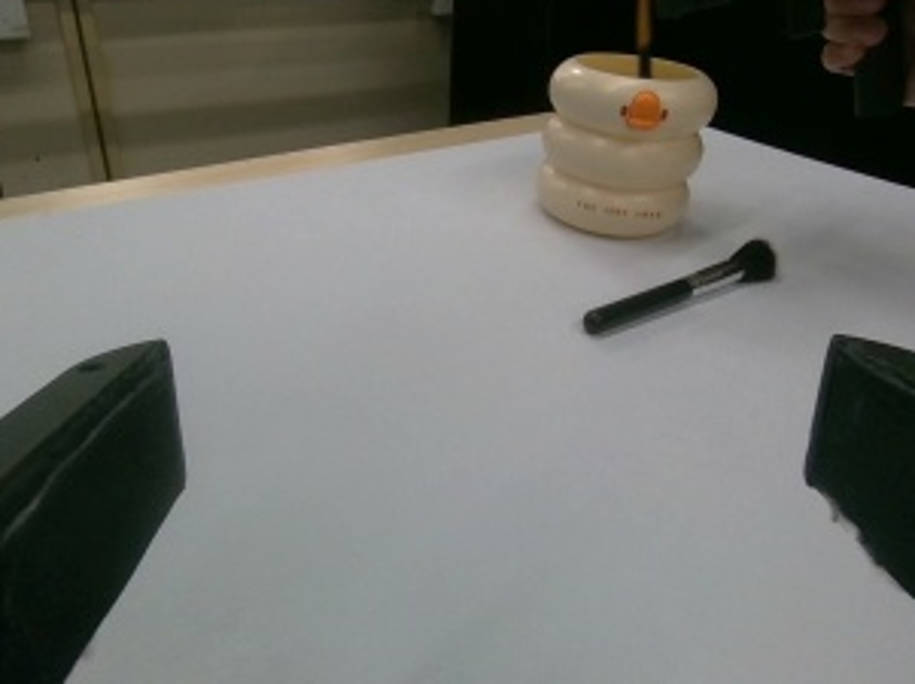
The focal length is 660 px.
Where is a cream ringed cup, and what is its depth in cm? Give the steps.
Pixel: (627, 144)
Edge pixels: (542, 135), (701, 156)
Size in the image = sqrt((701 - 542)^2 + (156 - 135)^2) = 160 px
Physical size ≈ 9.9 cm
Distance from the camera = focal length * physical size / size in the image = 660 * 9.9 / 160 = 40.8 cm
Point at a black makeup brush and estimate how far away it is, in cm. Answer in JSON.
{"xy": [679, 284], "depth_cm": 35.4}
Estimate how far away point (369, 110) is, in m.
1.798
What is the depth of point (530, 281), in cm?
36.9
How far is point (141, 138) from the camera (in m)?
1.466
